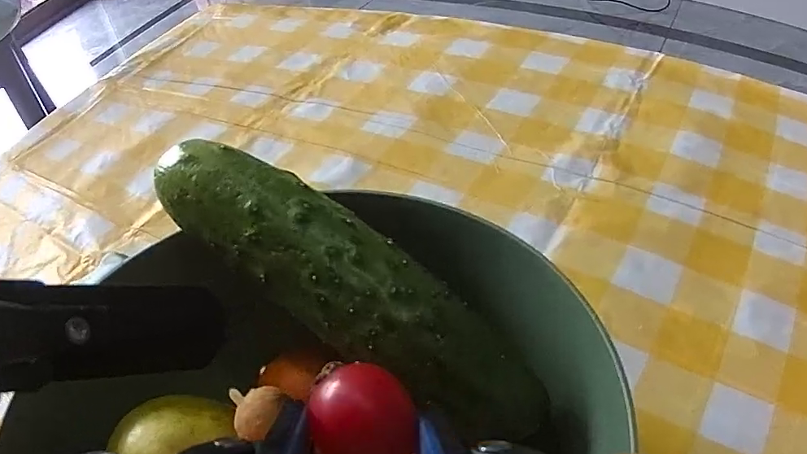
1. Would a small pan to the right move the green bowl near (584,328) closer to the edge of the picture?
no
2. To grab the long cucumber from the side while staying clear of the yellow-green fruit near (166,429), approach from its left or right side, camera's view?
right
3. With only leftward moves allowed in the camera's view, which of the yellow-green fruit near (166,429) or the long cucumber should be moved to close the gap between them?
the long cucumber
